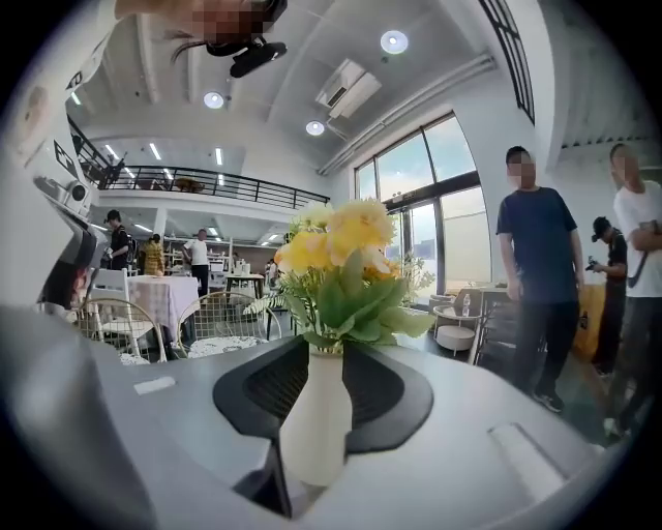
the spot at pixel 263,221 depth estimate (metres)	4.46
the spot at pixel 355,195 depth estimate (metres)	4.66
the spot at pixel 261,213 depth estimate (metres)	4.14
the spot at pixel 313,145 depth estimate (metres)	5.04
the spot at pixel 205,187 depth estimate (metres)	3.51
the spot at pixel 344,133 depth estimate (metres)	4.07
